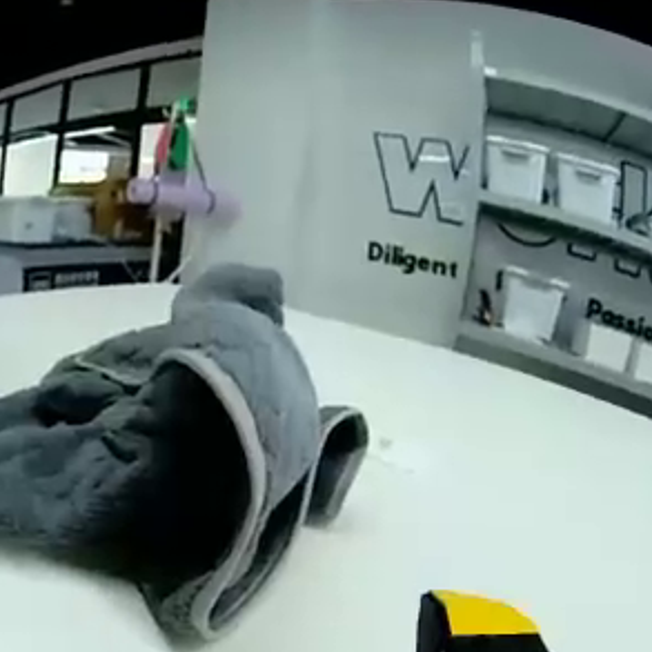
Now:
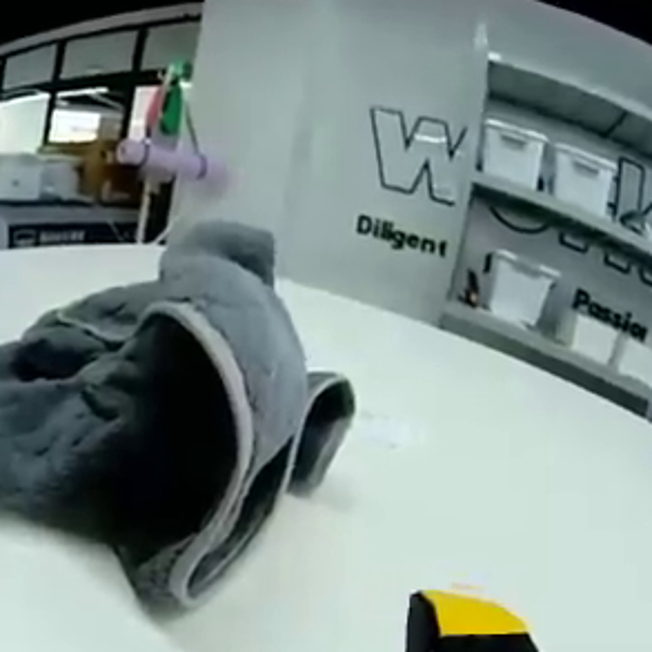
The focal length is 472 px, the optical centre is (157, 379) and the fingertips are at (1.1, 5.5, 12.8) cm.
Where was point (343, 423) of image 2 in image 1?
[358, 454]
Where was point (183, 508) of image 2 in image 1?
[201, 545]
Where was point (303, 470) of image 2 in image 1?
[320, 502]
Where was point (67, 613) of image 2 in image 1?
[91, 648]
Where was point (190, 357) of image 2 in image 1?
[203, 401]
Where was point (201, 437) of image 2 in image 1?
[216, 476]
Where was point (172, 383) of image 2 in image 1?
[187, 426]
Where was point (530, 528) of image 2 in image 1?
[547, 542]
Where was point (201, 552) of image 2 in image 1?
[220, 586]
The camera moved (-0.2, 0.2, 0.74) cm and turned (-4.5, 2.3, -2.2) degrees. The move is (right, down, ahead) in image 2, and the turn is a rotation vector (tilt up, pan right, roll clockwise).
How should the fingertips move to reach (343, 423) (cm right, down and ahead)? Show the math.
Match in image 1: (358, 454)
Lens distortion: too large to triangulate
Estimated depth ≈ 24.4 cm
Right of the camera ≈ 10.2 cm
Down from the camera ≈ 2.4 cm
Offset = (right, down, depth) − fingertips = (10.2, 2.4, 24.4) − (1.1, 5.5, 12.8) = (9.1, -3.1, 11.6) cm
Between the fingers? no
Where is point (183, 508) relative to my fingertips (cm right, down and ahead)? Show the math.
Match in image 1: (201, 545)
Lens distortion: small
Without the rotation = (201, 545) rotated by (4.5, -2.3, 2.2) degrees = (176, 505)
Shift in x = 176 − 183 = -7 px, too small to triangulate
Estimated depth ≈ 18.7 cm
Right of the camera = (x − centre x) × depth / focal length = (183 − 157) × 18.7 / 472 = 1.0 cm
Down from the camera = (y − centre y) × depth / focal length = (508 − 379) × 18.7 / 472 = 5.1 cm
Offset = (right, down, depth) − fingertips = (1.0, 5.1, 18.7) − (1.1, 5.5, 12.8) = (-0.1, -0.4, 5.9) cm
Between the fingers? no
